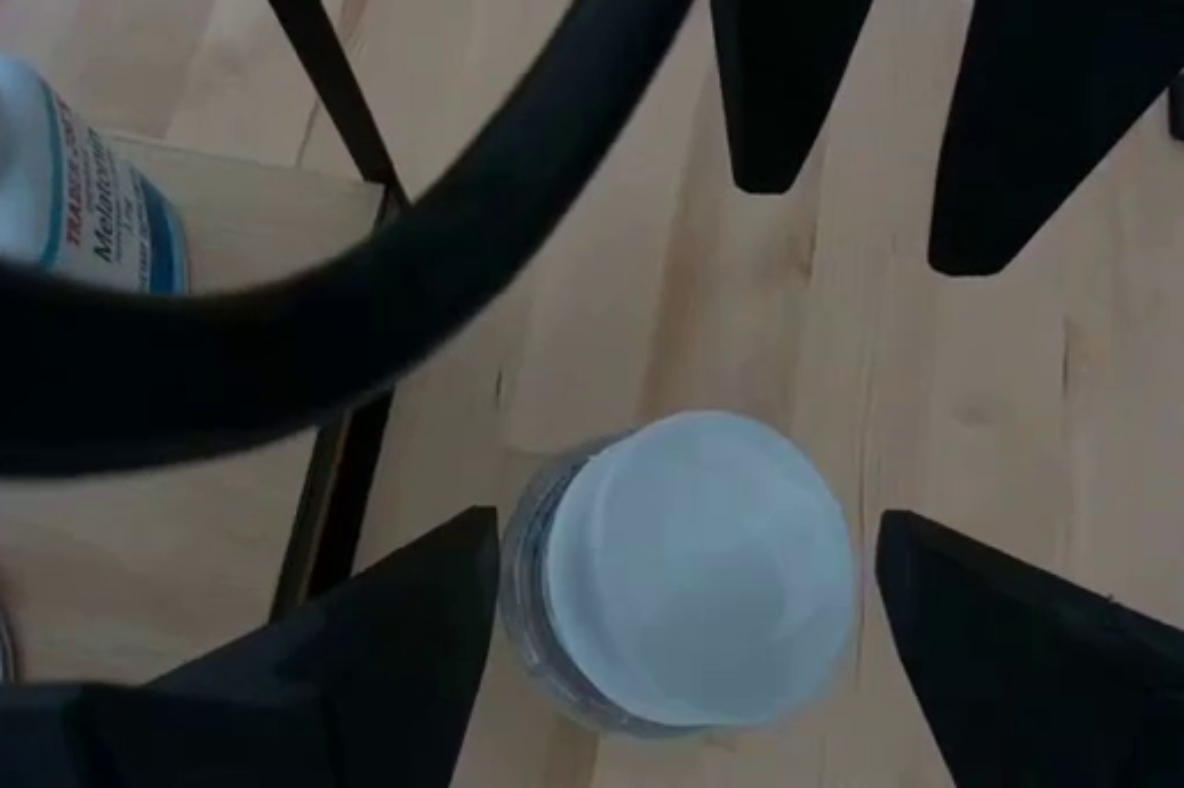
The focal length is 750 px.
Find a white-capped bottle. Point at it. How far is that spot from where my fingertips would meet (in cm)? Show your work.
Where the fingertips would meet: at (702, 550), depth ≈ 11.0 cm
White-capped bottle: at (683, 603), depth ≈ 11.4 cm
Forward = object depth - fingertip depth = 11.4 - 11.0 = 0.4 cm
Right of the fingertips ≈ -0.2 cm
Down from the fingertips ≈ 0.9 cm
Straight-line distance = sqrt(forward^2 + right^2 + down^2) = sqrt(0.4^2 + (-0.2)^2 + 0.9^2) = 1.0 cm
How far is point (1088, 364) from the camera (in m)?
0.260
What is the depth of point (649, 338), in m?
0.253
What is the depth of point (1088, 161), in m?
0.089
